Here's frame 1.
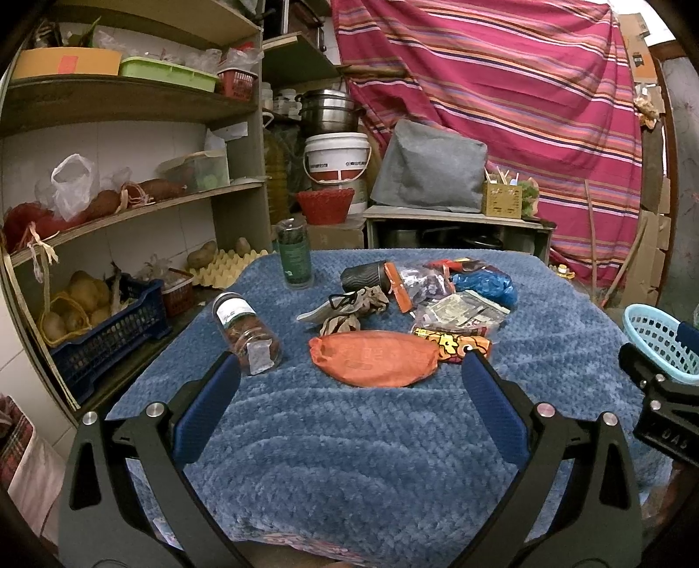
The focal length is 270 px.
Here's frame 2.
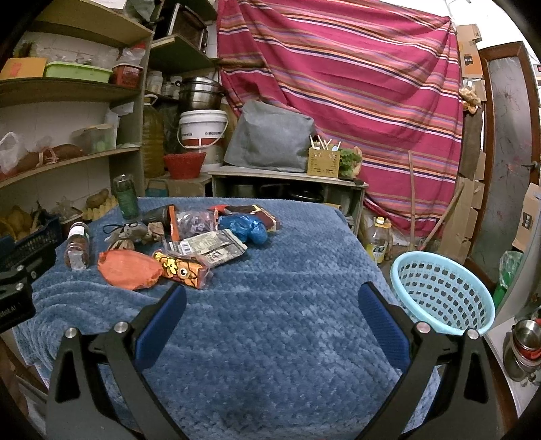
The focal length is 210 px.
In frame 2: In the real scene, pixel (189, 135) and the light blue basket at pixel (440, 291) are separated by 129.3 centimetres, point to point.
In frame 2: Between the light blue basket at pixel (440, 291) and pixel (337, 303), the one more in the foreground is pixel (337, 303).
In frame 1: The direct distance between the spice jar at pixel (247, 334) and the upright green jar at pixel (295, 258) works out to 21.1 centimetres.
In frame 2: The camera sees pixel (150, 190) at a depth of 90.9 centimetres.
